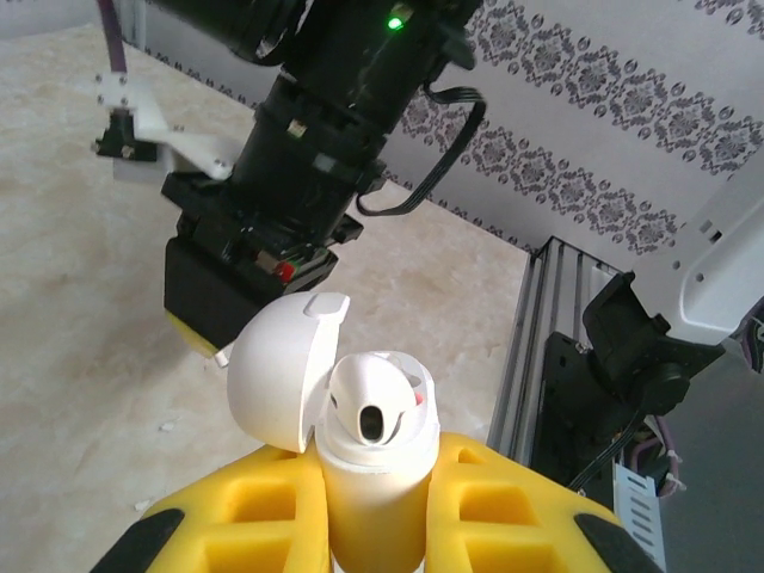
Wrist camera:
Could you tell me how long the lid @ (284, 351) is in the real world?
roughly 2.6cm

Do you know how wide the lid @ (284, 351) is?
roughly 1.6cm

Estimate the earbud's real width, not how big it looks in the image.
roughly 1.5cm

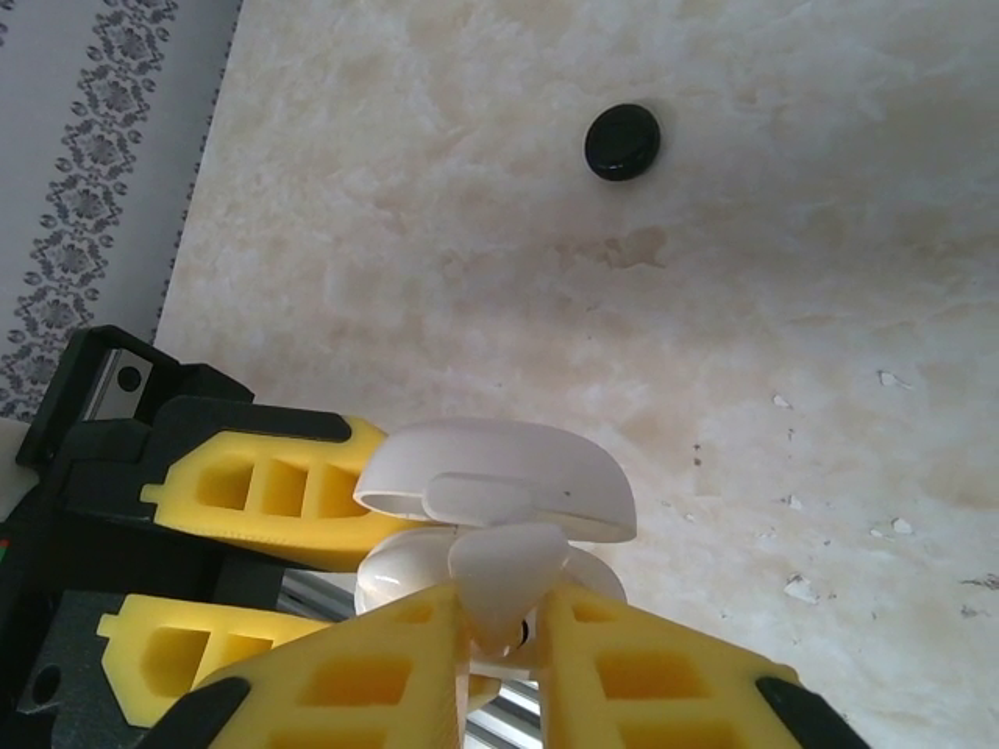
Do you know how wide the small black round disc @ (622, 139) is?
roughly 4.8cm

